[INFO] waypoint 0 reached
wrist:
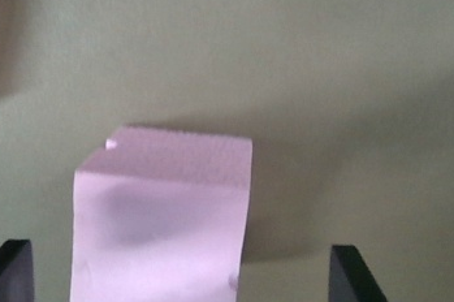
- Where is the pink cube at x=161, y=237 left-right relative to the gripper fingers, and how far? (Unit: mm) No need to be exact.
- 7 mm to the left
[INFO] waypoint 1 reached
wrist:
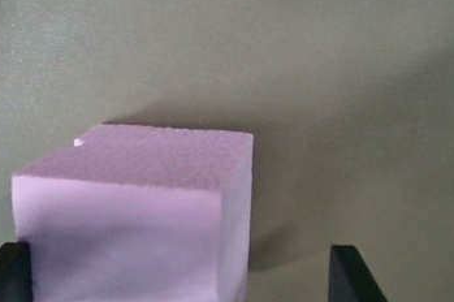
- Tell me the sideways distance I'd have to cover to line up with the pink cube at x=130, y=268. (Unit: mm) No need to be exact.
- 12 mm to the left
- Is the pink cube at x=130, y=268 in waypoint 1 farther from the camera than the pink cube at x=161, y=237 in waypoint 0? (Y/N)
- N
